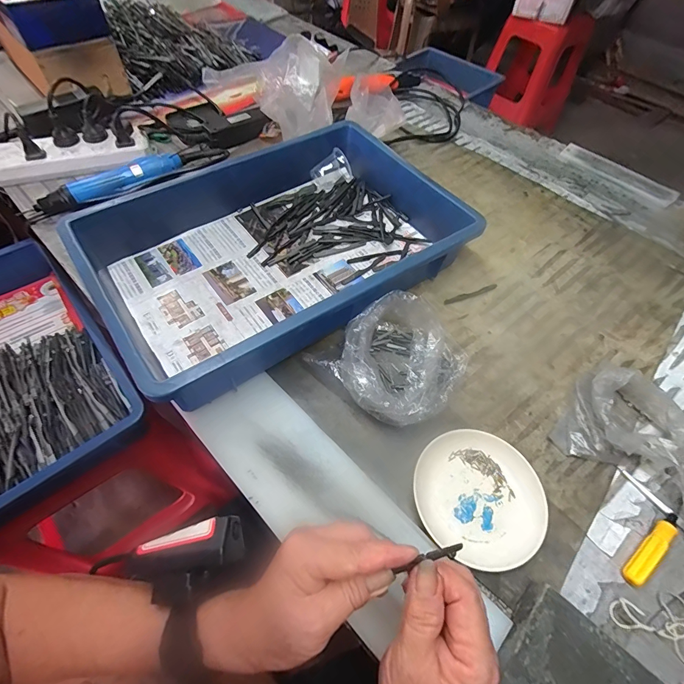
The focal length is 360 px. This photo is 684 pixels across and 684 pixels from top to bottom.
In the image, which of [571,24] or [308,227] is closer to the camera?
[308,227]

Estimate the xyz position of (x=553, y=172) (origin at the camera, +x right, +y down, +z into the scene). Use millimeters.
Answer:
(376, -302, 651)

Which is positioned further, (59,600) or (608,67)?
(608,67)

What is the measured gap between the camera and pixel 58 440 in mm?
468

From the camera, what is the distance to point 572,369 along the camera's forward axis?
1.418 ft

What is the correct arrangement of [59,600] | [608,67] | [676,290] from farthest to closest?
[608,67], [676,290], [59,600]

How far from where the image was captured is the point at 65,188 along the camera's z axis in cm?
51.6

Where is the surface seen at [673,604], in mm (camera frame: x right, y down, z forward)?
(286, 227, 316)

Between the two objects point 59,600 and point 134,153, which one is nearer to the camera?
point 59,600

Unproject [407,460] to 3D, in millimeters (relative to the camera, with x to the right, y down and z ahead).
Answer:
(66, 120, 369)

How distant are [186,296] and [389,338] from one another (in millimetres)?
255

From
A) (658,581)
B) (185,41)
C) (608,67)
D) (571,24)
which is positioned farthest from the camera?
(608,67)

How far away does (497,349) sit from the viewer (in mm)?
448

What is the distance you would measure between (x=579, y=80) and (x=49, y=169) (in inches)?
106.46

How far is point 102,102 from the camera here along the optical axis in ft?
1.931

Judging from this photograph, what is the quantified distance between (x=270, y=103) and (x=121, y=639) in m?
0.657

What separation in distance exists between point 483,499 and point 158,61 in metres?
0.927

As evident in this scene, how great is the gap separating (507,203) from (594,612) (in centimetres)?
54.0

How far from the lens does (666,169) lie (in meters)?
1.771

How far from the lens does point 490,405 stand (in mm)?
407

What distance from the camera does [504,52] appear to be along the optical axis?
1.651m

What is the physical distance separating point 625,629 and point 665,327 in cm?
35.6

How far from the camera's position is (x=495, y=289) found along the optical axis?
1.633 ft
